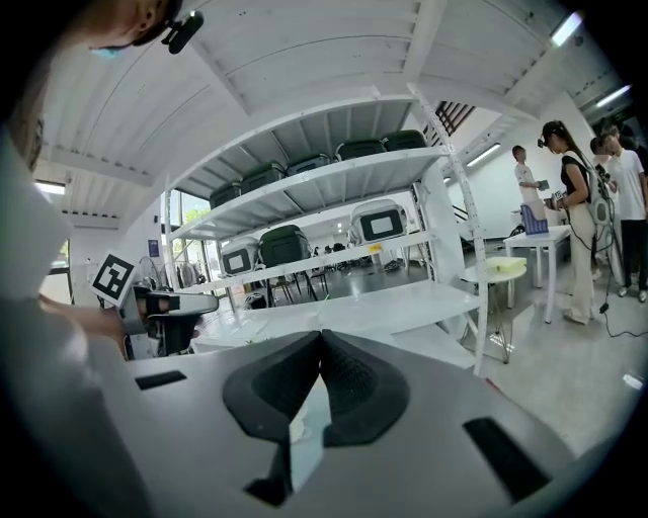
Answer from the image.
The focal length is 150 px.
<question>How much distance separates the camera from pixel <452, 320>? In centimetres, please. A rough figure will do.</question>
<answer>The camera is 108 cm from pixel <452, 320>.</answer>
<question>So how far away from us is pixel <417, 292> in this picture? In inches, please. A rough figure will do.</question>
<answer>40 in or so.</answer>
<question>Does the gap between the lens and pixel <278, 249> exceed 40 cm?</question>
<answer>Yes</answer>
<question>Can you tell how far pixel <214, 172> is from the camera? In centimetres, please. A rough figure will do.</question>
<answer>It's about 99 cm away.</answer>
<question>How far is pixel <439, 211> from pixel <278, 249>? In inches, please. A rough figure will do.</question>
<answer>roughly 50 in</answer>
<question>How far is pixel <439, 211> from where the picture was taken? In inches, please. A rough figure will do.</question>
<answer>About 41 in.</answer>
